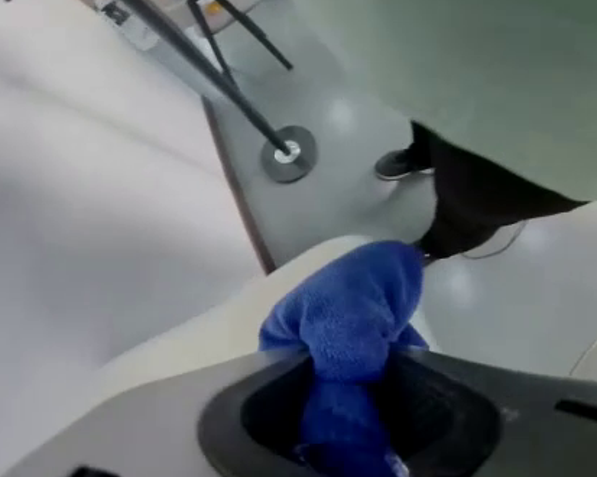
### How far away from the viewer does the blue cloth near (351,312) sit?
Around 0.086 metres

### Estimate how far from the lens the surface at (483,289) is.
Around 0.678 metres

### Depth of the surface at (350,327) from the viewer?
Around 0.082 metres

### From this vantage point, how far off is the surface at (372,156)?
Around 0.895 metres

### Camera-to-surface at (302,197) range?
Around 0.977 metres

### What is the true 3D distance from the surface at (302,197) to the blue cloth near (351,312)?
Around 0.917 metres

